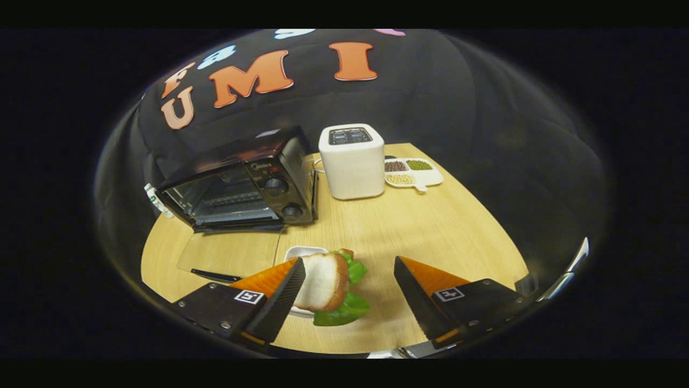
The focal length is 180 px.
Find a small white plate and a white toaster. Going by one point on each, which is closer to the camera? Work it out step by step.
Small white plate: at (297, 251), depth ≈ 26.0 cm
White toaster: at (359, 170), depth ≈ 31.5 cm
Comparison: 26.0 < 31.5
Closer: small white plate
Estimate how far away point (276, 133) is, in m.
0.33
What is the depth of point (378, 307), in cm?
21.1
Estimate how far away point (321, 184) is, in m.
0.43
